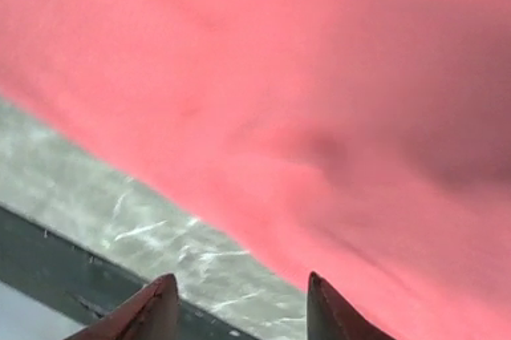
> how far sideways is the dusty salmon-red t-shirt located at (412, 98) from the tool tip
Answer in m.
Maybe 0.051 m to the right.
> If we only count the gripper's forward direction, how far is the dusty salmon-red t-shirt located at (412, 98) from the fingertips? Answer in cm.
Around 4.8 cm to go.
